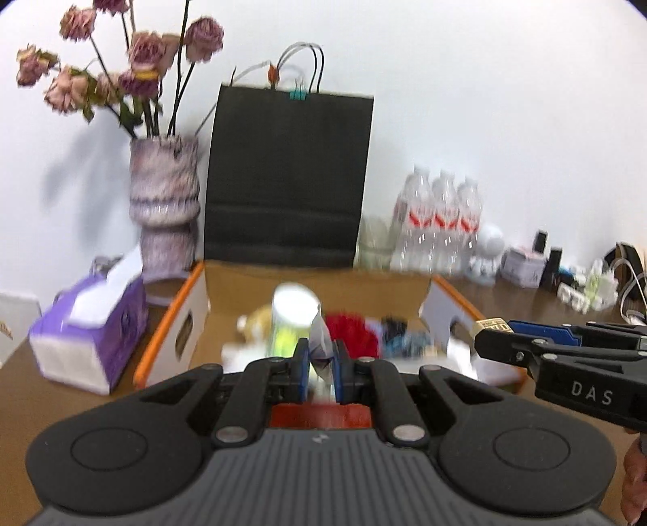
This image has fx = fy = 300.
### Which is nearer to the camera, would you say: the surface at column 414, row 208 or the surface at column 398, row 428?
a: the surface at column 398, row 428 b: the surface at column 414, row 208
a

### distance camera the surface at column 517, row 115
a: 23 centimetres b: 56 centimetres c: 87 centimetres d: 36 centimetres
b

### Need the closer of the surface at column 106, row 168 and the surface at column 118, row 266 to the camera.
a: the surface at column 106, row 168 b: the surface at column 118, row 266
b

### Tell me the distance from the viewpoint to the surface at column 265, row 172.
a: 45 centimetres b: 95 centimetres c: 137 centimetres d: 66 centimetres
a

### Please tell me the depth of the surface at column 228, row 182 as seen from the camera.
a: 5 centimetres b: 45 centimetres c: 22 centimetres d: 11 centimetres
b

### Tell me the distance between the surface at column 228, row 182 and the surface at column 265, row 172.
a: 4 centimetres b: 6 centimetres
b

